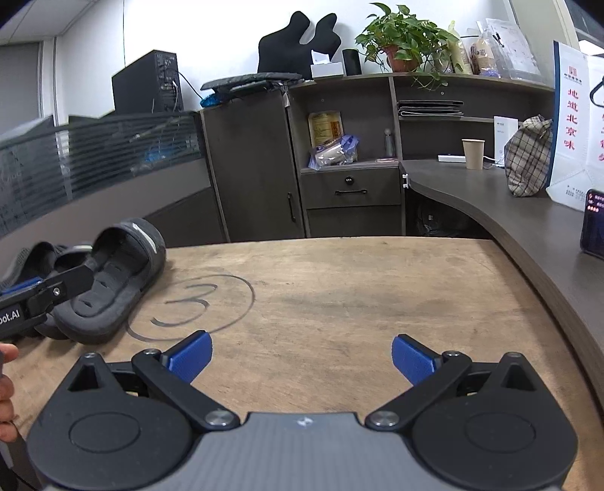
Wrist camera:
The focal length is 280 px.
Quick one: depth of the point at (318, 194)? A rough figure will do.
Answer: ~111 cm
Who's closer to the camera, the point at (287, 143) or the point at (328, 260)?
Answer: the point at (328, 260)
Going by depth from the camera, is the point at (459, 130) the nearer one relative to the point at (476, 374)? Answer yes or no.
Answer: no
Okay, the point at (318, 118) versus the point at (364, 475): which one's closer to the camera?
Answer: the point at (364, 475)
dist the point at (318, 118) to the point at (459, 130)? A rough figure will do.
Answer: ~67 cm
